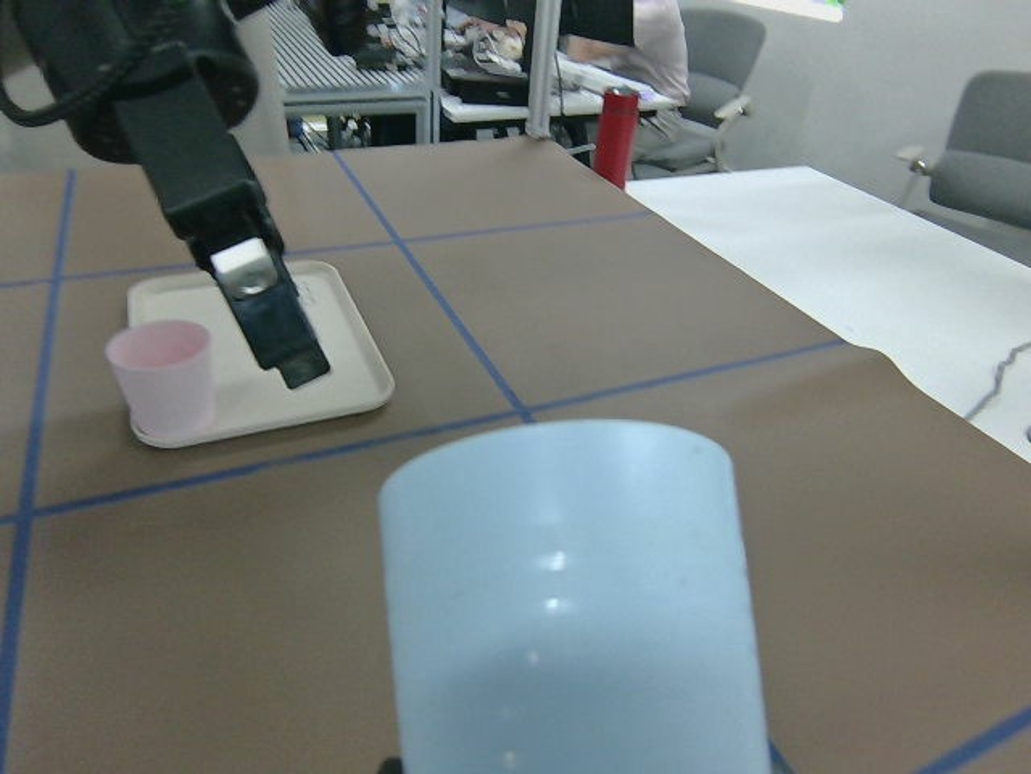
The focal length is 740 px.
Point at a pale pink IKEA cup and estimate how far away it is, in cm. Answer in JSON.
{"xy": [158, 358], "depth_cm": 55.2}
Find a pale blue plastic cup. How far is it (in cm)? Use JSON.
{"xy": [571, 603], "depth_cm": 12.2}
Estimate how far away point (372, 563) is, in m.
0.487
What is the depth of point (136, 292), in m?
0.661
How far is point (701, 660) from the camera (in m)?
0.127
